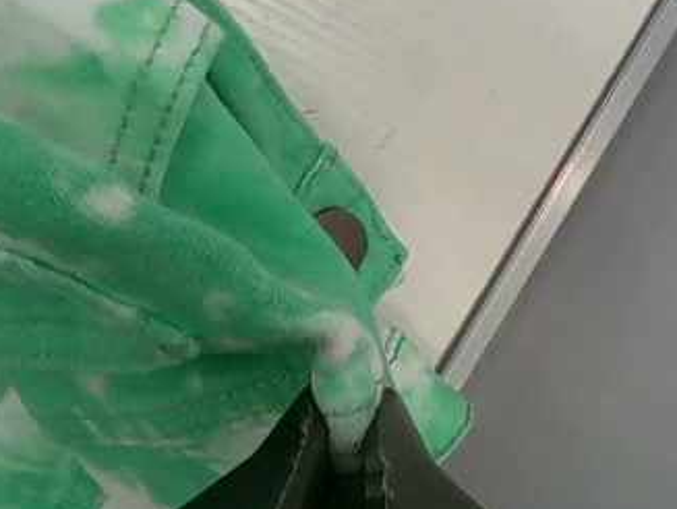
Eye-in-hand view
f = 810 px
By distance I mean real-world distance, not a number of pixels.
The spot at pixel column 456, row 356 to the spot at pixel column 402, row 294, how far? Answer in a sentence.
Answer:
A string stretched from the spot at pixel column 456, row 356 to the spot at pixel column 402, row 294 would measure 3.7 centimeters.
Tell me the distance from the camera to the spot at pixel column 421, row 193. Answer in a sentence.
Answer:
The camera is separated from the spot at pixel column 421, row 193 by 24.2 centimeters.
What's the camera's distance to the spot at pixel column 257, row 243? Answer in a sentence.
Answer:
The image puts the spot at pixel column 257, row 243 at a depth of 14.3 centimeters.
